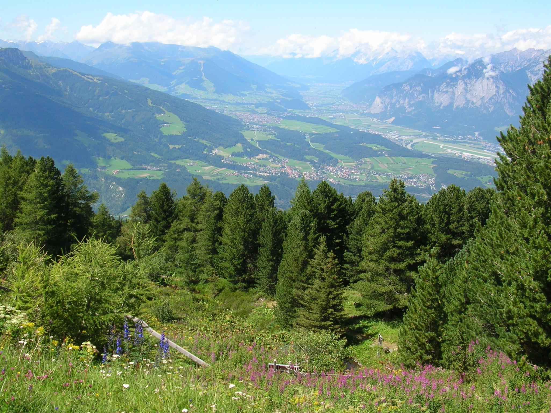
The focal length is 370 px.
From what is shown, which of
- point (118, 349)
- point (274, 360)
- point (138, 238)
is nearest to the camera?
point (118, 349)

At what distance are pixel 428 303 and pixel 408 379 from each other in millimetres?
5519

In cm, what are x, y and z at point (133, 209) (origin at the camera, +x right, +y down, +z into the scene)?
(-2136, 40, 5555)

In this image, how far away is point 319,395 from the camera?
8210 mm

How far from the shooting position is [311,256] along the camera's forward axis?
27.1m

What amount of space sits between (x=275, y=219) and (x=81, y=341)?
2472 cm

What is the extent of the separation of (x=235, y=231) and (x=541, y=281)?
2761 centimetres

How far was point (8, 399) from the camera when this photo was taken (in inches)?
163

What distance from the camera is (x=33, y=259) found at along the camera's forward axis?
11590mm

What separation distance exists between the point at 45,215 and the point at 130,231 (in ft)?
40.7

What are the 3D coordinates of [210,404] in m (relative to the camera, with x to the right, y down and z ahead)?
(-0.97, 2.95, 5.51)

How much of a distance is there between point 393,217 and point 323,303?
8666 mm

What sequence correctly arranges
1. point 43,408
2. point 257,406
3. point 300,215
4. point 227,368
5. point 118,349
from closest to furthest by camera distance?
point 43,408 → point 257,406 → point 118,349 → point 227,368 → point 300,215

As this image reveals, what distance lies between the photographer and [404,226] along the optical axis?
26800 millimetres

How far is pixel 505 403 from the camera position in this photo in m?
7.99

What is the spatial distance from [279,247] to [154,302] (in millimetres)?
15471

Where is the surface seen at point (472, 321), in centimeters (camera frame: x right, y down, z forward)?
(781, 457, 1469)

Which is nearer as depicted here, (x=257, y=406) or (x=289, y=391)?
(x=257, y=406)

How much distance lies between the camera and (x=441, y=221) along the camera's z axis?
3229 cm

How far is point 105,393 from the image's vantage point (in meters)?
5.30

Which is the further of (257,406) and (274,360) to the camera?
(274,360)

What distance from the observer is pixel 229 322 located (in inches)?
938
